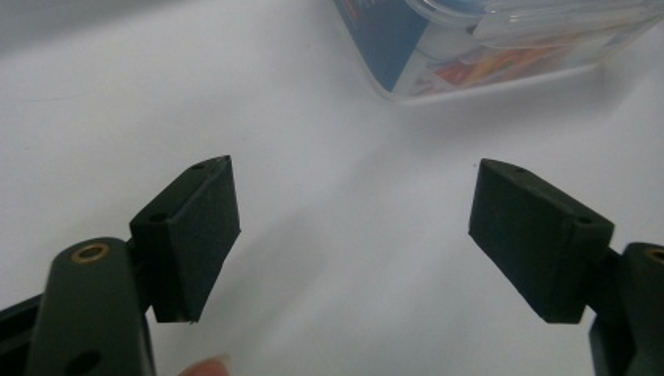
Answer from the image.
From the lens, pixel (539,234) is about 3.2 in away.
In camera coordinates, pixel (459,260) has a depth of 5.8 in.
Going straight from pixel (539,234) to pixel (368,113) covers 4.3 in.
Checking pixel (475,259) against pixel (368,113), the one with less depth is pixel (475,259).
